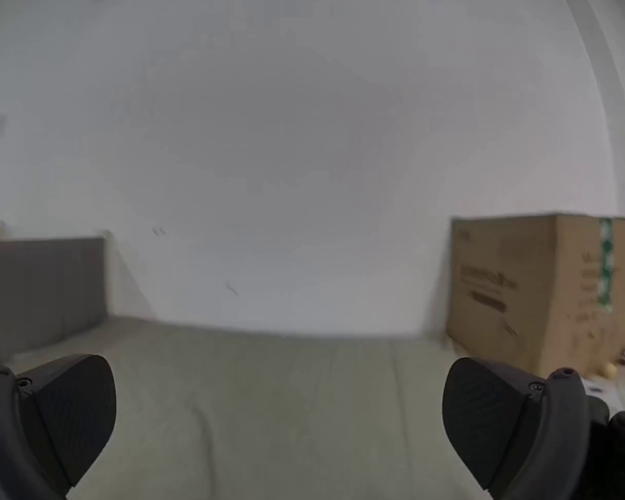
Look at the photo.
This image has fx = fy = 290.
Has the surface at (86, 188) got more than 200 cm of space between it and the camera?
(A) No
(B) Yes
A

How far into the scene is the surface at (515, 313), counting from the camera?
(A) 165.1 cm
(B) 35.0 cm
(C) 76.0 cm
C

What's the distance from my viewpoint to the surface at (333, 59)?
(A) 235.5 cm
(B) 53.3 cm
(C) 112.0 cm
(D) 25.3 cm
C

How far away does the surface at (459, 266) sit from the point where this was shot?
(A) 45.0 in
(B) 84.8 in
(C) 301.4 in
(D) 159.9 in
A

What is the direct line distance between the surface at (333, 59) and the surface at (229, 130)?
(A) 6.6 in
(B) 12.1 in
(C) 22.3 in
C

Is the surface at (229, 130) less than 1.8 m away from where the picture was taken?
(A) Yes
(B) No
A

